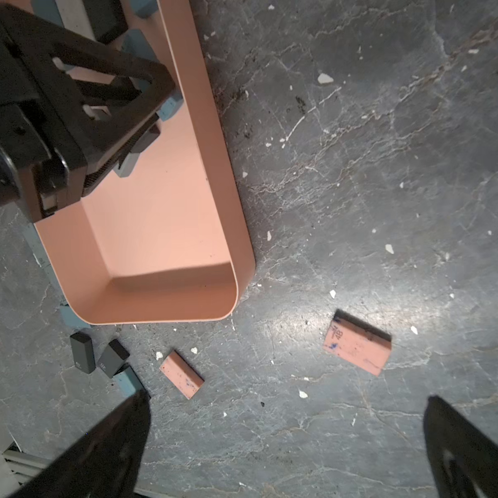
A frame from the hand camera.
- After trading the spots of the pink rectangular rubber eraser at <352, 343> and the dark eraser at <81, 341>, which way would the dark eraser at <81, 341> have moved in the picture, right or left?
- Right.
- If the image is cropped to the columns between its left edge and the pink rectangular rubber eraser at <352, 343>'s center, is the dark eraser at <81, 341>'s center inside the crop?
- Yes.
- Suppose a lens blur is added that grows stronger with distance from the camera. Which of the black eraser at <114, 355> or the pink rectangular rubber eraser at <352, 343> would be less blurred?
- The pink rectangular rubber eraser.
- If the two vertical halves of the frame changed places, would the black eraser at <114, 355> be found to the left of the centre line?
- No.
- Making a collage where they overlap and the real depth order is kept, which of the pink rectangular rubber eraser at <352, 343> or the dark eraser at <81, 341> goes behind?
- The dark eraser.
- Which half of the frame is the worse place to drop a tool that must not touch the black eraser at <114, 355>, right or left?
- Left.
